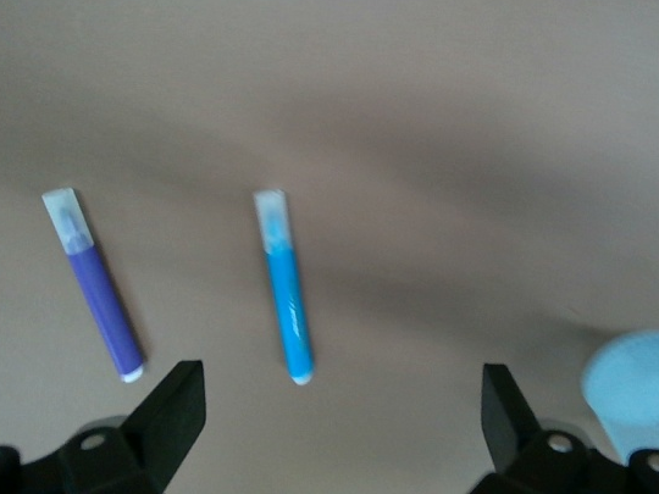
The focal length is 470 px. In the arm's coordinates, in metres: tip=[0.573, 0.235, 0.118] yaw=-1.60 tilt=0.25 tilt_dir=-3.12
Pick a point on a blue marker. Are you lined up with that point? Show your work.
Blue marker: at (61, 201)
Where the gripper would land: (356, 229)
Offset right in the picture: about -0.166 m
Offset up in the picture: about 0.022 m
Picture right, in the arm's axes = (cos(yaw), sin(yaw)) = (cos(-1.60), sin(-1.60)) = (-0.029, -1.000)
Picture up, in the arm's axes = (-sin(yaw), cos(yaw)) = (1.000, -0.029)
Move = offset right * picture right + offset up * picture up = -0.166 * (-0.029, -1.000) + 0.022 * (1.000, -0.029) = (0.027, 0.165) m
New position = tip + move = (0.573, 0.235) + (0.027, 0.165) = (0.600, 0.400) m
Length of the move = sqrt(0.027^2 + 0.165^2) = 0.167 m
Lined up (within 0.02 m)? 0.167 >= 0.02, so no
